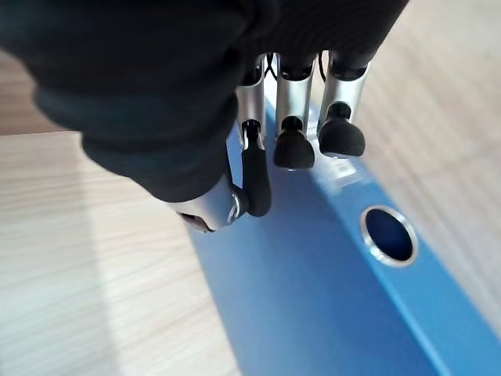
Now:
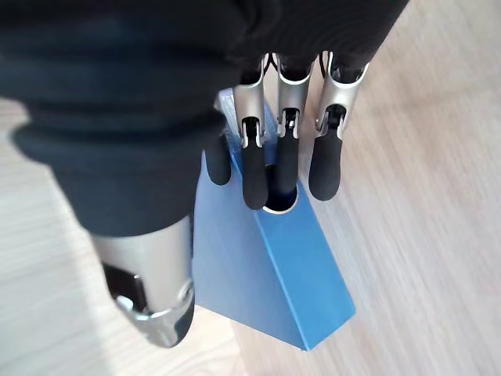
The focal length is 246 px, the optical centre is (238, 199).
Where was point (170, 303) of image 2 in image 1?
on the gripper
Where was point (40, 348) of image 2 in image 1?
out of view
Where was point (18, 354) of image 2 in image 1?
out of view
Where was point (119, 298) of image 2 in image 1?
on the gripper
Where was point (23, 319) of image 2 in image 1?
out of view
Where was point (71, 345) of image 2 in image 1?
out of view
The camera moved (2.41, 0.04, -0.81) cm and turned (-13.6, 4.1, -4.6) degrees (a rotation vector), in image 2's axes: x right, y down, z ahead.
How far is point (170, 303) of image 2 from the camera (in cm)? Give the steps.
In image 1: it moves with the camera, so can't triangulate
Depth by eye: about 7.7 cm
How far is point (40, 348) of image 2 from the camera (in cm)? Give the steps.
In image 1: out of view, so can't triangulate
Depth by eye: about 31.2 cm
